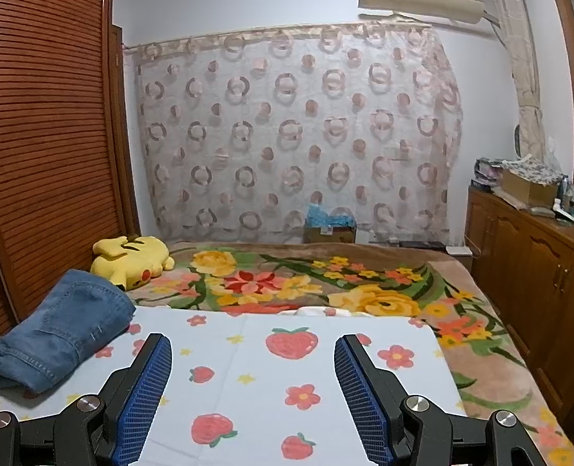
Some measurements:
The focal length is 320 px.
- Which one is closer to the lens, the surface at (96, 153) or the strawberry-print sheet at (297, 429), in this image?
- The strawberry-print sheet at (297, 429)
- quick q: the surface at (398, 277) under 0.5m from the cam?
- No
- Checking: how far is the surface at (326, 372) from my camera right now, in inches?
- About 15.1in
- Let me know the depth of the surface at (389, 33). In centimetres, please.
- About 170.7cm
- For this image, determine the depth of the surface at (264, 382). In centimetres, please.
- About 36.8cm
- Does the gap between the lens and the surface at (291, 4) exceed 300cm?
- No
